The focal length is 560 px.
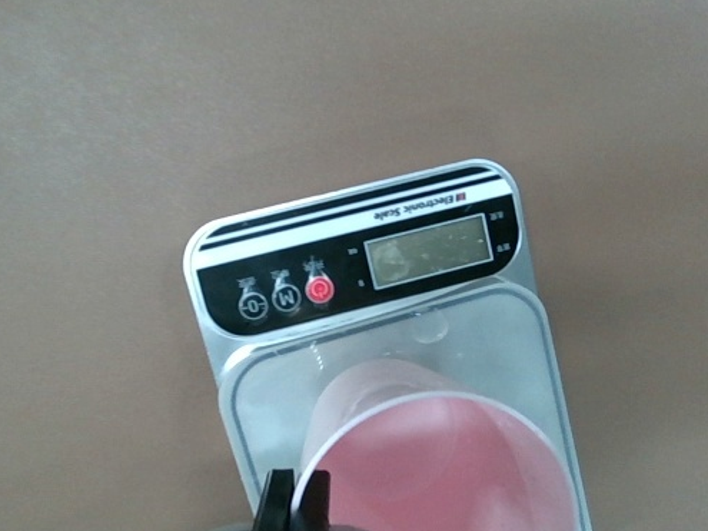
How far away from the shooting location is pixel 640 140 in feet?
0.87

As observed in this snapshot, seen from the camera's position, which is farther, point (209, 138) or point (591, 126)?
point (591, 126)

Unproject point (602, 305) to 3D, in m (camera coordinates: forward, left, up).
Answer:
(0.271, -0.120, -0.020)

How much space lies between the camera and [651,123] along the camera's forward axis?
0.26 m

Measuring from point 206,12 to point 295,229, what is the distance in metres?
0.11

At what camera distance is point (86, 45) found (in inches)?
8.92

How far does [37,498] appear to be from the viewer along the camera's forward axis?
0.24m

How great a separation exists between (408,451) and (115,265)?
148mm

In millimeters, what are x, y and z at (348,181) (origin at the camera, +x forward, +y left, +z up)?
(247, 3, 37)

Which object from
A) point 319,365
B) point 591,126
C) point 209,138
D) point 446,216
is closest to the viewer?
point 446,216

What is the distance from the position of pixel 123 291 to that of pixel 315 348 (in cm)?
9.2

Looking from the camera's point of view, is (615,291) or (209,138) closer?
(209,138)

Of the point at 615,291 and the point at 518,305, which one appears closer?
the point at 518,305

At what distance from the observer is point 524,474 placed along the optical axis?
0.19m

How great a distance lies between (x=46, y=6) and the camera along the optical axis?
223mm

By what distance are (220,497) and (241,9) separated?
21.7 centimetres

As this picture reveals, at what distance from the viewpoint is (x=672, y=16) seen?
0.854 feet

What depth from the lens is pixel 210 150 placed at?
0.24 m

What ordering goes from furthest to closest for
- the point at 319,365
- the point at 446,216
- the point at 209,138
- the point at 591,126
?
the point at 591,126
the point at 209,138
the point at 319,365
the point at 446,216

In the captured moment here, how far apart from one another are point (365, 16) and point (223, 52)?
0.06m

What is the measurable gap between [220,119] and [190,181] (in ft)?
0.10

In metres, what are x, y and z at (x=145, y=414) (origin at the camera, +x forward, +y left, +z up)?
(0.245, 0.095, -0.068)

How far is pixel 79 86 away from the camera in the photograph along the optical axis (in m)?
0.23
